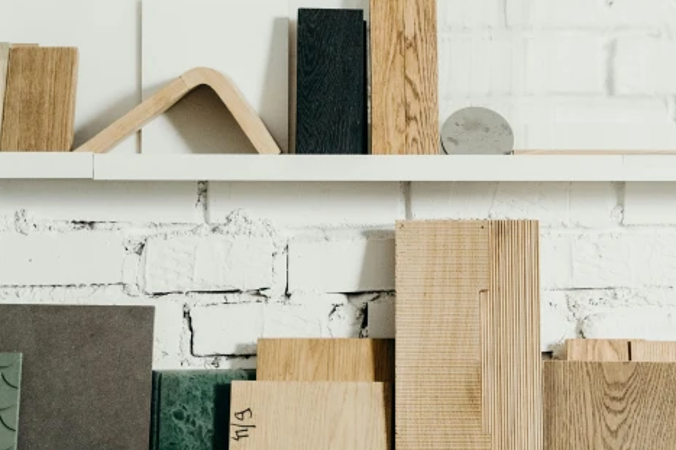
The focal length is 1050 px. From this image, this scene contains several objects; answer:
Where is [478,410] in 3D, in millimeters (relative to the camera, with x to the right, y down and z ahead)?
(169, 222, 1264)

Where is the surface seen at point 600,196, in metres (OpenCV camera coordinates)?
(0.35, -0.04, 1.37)

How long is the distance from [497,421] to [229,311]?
1.23ft

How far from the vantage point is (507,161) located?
1.26 meters

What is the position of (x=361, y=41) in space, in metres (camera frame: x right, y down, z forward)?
(0.03, -0.23, 1.31)

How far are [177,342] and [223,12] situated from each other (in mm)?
437

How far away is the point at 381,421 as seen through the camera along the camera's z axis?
128 centimetres

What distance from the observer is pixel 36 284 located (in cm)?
139

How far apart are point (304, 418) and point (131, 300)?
0.29m

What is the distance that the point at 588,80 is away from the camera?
1.38m

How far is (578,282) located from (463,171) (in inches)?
9.6

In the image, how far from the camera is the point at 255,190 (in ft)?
4.56

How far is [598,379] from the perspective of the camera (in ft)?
4.13

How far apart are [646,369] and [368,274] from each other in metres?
0.37

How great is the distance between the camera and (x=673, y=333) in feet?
4.45

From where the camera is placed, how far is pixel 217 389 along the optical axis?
1326mm

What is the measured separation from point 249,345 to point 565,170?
1.53ft

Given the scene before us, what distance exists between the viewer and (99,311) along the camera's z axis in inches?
52.9
